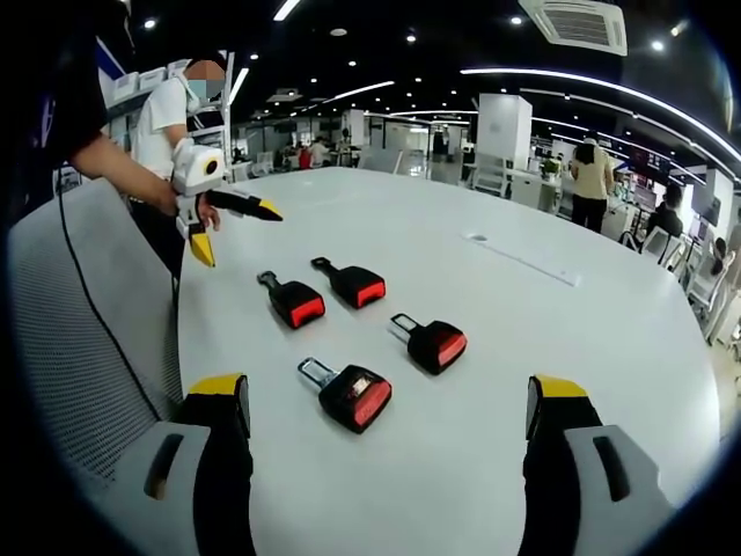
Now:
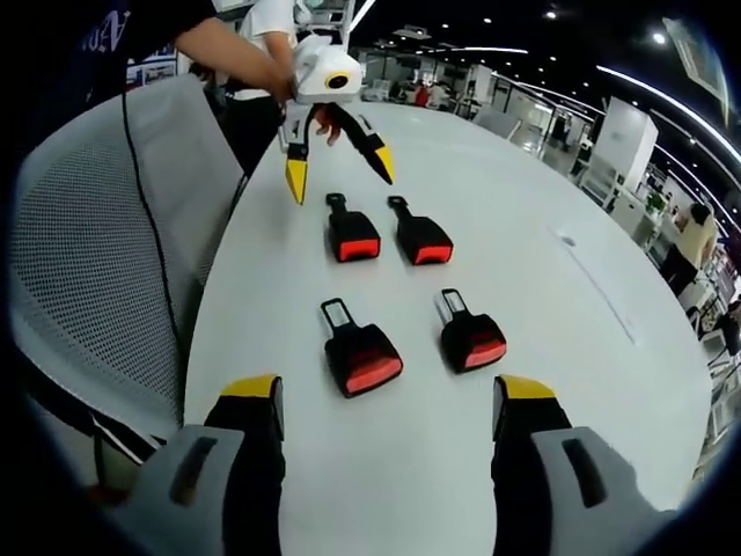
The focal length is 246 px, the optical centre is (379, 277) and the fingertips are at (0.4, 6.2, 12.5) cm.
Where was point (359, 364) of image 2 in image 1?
[356, 399]
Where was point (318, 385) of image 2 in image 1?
[328, 433]
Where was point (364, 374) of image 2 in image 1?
[364, 406]
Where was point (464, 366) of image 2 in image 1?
[440, 366]
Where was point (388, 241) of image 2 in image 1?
[327, 297]
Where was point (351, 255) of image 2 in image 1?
[302, 319]
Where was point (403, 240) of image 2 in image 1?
[340, 291]
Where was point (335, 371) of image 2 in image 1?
[335, 416]
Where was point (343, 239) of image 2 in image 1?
[291, 307]
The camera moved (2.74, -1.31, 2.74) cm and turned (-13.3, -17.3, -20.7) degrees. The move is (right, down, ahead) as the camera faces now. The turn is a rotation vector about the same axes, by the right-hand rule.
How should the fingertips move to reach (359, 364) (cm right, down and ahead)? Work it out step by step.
Match in image 1: (356, 399)
Lens distortion: too large to triangulate
Depth by eye: about 17.5 cm
Right of the camera: about -1.5 cm
Down from the camera: about 6.5 cm
From the fingertips = (right, down, depth) - fingertips = (-1.5, 6.5, 17.5) - (0.4, 6.2, 12.5) = (-1.9, 0.3, 5.0) cm
Is that point where the fingertips would close? no
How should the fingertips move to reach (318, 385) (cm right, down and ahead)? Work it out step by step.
Match in image 1: (328, 433)
Lens distortion: too large to triangulate
Depth by eye: about 18.1 cm
Right of the camera: about -4.8 cm
Down from the camera: about 8.7 cm
From the fingertips = (right, down, depth) - fingertips = (-4.8, 8.7, 18.1) - (0.4, 6.2, 12.5) = (-5.2, 2.5, 5.6) cm
Is that point where the fingertips would close? no
